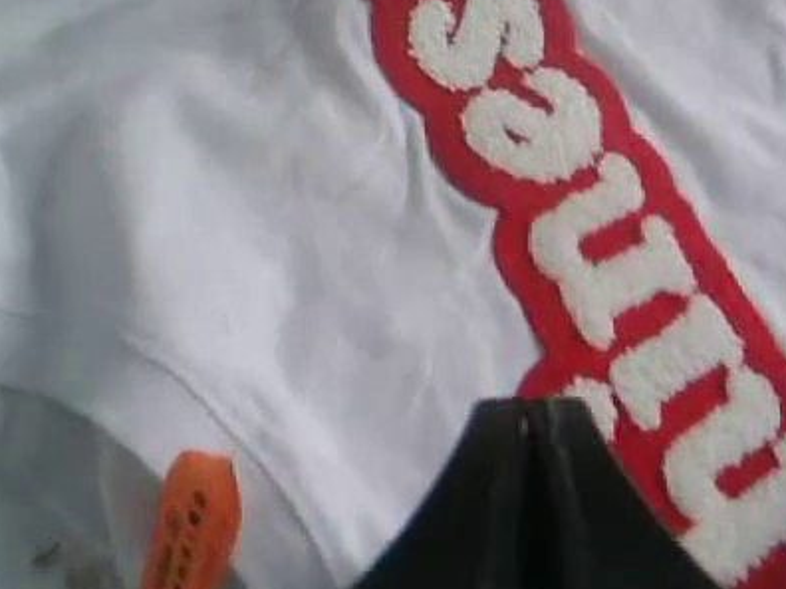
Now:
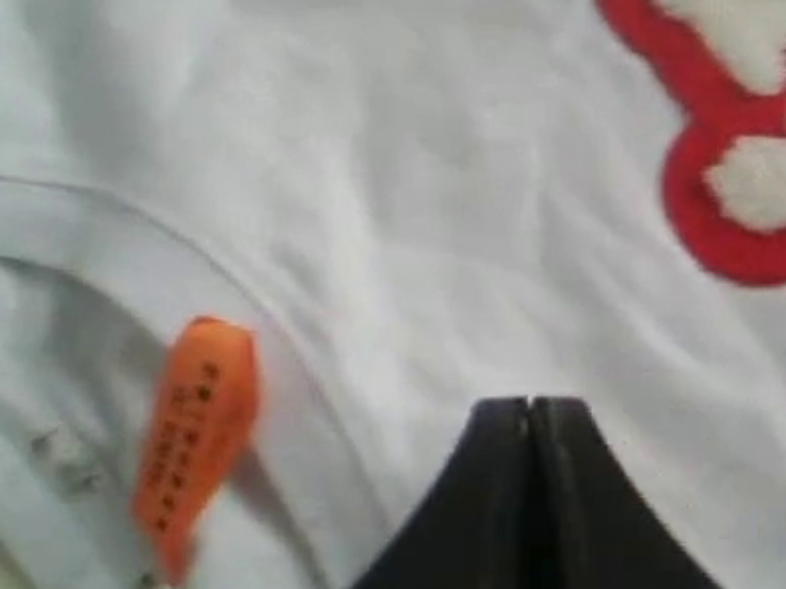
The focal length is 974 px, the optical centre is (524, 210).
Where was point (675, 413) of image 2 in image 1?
out of view
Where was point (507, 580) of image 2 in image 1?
on the gripper
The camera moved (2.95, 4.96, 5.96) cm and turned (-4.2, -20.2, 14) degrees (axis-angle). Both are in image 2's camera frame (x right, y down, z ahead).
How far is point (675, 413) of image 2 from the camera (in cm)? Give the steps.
Same point in image 1: out of view, so can't triangulate
Estimated depth ≈ 18.7 cm
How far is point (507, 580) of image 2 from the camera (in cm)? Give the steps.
Same point in image 1: it moves with the camera, so can't triangulate
Estimated depth ≈ 7.8 cm
